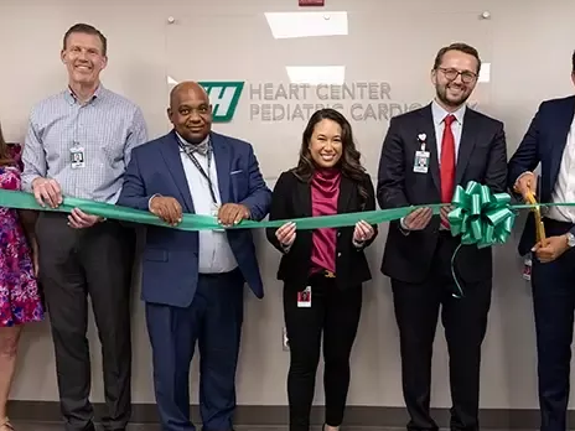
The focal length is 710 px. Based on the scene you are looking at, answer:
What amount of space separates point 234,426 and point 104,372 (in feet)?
2.63

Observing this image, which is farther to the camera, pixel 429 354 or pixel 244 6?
pixel 244 6

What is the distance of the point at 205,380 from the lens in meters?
3.52

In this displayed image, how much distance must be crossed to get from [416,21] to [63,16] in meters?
1.87

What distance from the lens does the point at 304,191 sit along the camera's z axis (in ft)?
10.3

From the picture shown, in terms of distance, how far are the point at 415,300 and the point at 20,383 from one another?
2.29 meters

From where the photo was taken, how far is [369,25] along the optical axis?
3.78 metres

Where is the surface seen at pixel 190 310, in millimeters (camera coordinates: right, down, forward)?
(-454, 446, 3340)

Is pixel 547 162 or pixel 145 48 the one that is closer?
pixel 547 162

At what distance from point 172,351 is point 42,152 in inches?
44.3

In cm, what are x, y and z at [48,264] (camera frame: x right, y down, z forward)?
(-113, 24, 342)

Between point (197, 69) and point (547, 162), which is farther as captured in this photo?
point (197, 69)

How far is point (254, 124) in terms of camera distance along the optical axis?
3835 mm

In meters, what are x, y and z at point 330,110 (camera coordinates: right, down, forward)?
(0.19, -0.45, 3.15)

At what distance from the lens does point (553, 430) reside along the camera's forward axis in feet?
10.7

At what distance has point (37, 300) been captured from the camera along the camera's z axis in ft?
11.5

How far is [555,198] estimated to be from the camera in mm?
3148

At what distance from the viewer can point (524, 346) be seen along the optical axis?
3.77m

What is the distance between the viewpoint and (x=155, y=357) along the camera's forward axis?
336cm

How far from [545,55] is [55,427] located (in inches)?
129

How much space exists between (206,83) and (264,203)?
2.95ft
